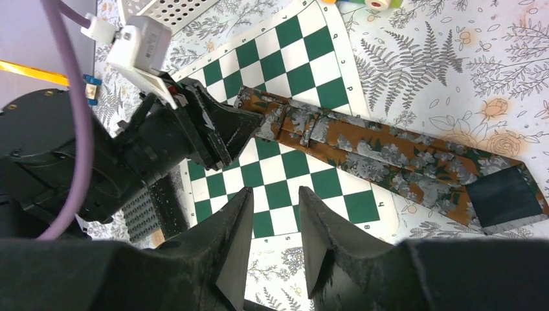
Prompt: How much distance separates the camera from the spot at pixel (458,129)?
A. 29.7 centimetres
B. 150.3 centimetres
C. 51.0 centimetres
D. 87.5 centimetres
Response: A. 29.7 centimetres

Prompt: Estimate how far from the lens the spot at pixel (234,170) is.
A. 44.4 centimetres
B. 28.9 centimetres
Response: A. 44.4 centimetres

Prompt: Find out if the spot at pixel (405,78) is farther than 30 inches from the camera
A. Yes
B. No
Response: B. No

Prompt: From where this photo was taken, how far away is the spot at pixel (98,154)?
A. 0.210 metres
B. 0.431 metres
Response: A. 0.210 metres

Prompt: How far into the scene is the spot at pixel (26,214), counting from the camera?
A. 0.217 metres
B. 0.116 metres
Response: A. 0.217 metres

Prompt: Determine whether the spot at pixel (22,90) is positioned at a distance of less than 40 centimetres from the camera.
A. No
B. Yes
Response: A. No

